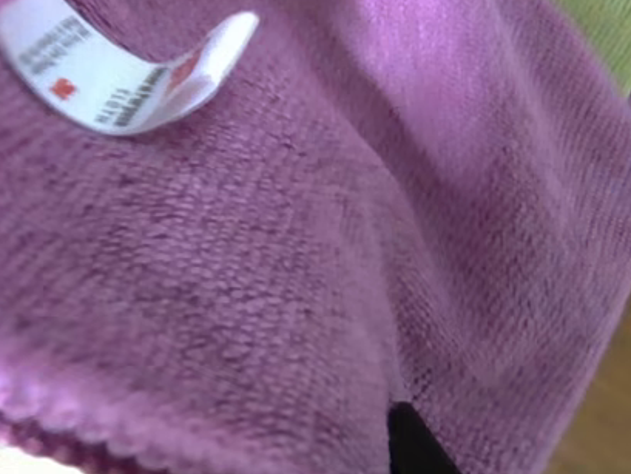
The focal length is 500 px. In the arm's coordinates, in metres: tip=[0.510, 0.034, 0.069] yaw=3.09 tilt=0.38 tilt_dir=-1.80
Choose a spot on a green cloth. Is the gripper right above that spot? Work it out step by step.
Green cloth: at (619, 2)
Where the gripper would land: (325, 329)
Error right in the image ≈ 0.080 m
Error up in the image ≈ 0.100 m
Image right, in the arm's axes = (cos(yaw), sin(yaw)) = (cos(3.09), sin(3.09)) = (-0.999, 0.052)
Image up, in the arm's axes = (-sin(yaw), cos(yaw)) = (-0.052, -0.999)
Move = error right × image right + error up × image up = 0.080 × (-0.999, 0.052) + 0.100 × (-0.052, -0.999) = (-0.085, -0.096) m
New position = tip + move = (0.510, 0.034) + (-0.085, -0.096) = (0.425, -0.062) m
Distance to move = √((-0.085)² + (-0.096)²) = 0.128 m
Lined up (within 0.02 m)? 0.128 ≥ 0.02, so no
